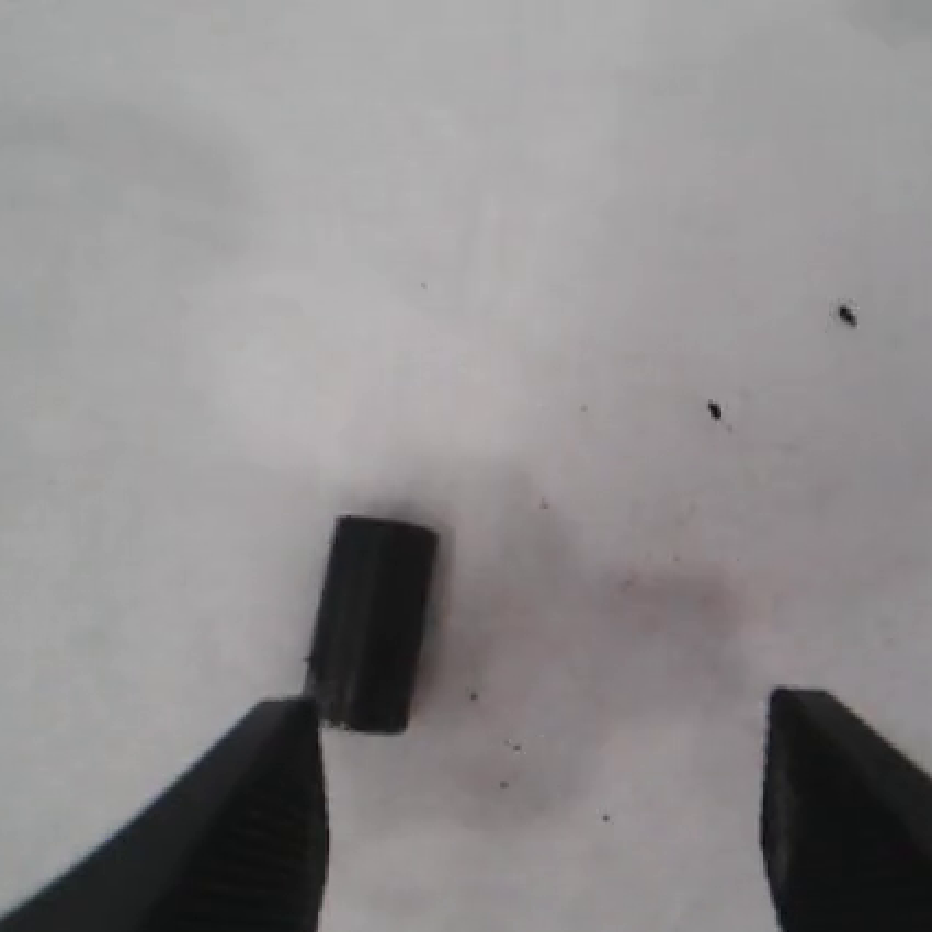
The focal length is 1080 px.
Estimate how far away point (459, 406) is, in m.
0.192
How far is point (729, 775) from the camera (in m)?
0.183
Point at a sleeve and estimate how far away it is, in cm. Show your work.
Pixel: (373, 621)
Edges: (351, 731), (390, 520)
Size in pixels = sqrt((390 - 351)**2 + (731 - 520)**2) = 215 px
Real size ~ 3.3 cm
Depth = focal length * real size / size in pixels = 1080 * 3.3 / 215 = 16.6 cm
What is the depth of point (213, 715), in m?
0.181
